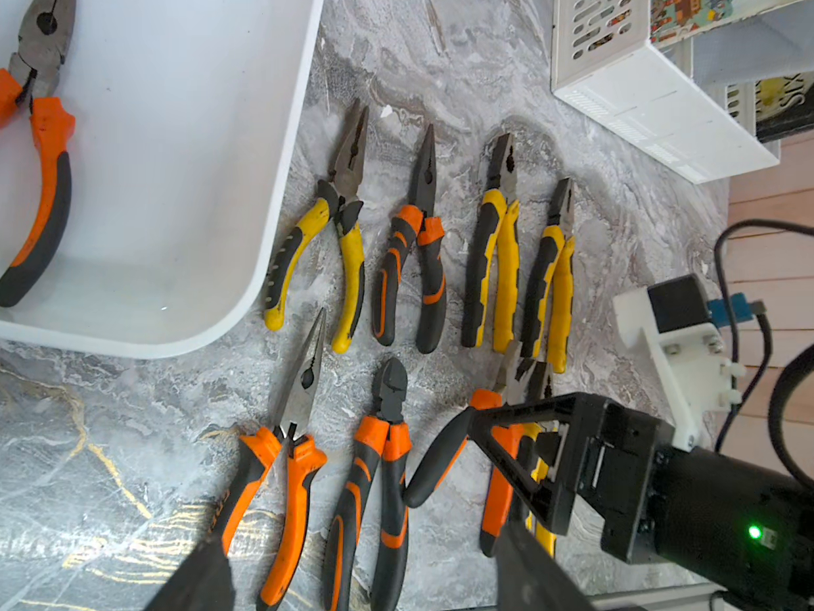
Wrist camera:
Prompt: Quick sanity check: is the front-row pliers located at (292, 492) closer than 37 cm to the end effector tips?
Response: yes

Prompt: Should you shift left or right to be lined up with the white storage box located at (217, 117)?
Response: left

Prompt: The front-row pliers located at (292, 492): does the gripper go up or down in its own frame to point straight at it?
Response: down

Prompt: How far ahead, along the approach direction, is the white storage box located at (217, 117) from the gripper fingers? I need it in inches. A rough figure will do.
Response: 8 in

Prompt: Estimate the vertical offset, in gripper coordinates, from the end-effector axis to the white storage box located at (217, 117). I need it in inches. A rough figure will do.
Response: 2 in up

